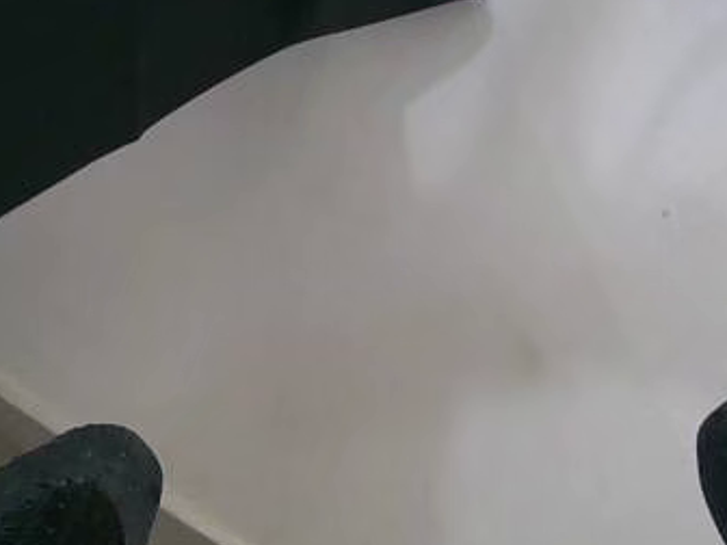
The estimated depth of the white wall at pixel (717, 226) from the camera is 46.3cm.
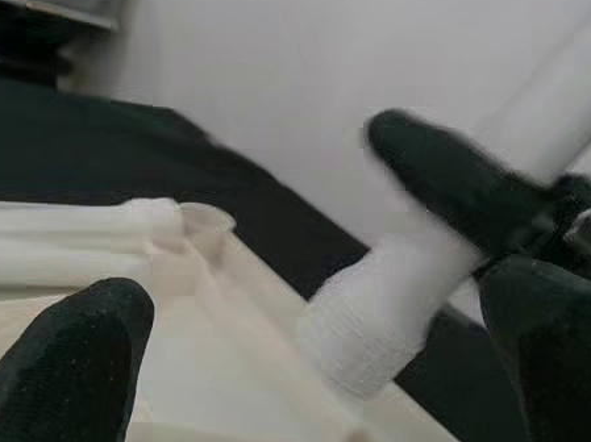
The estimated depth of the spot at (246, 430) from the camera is 29.5cm.
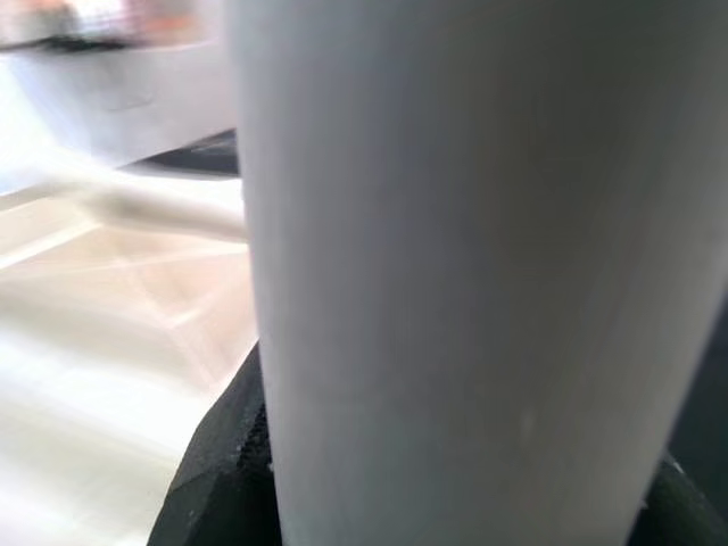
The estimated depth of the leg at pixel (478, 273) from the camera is 4.4cm.
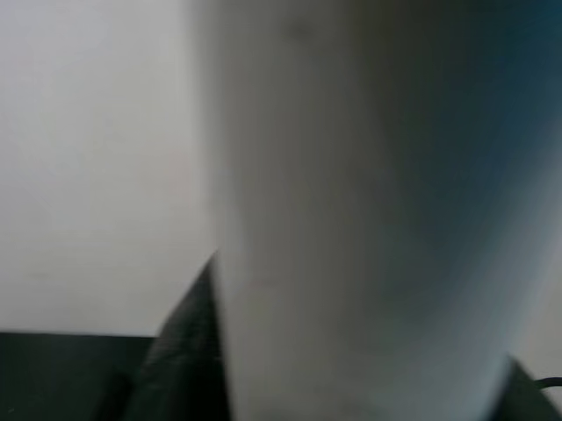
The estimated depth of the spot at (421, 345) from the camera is 9.7cm.
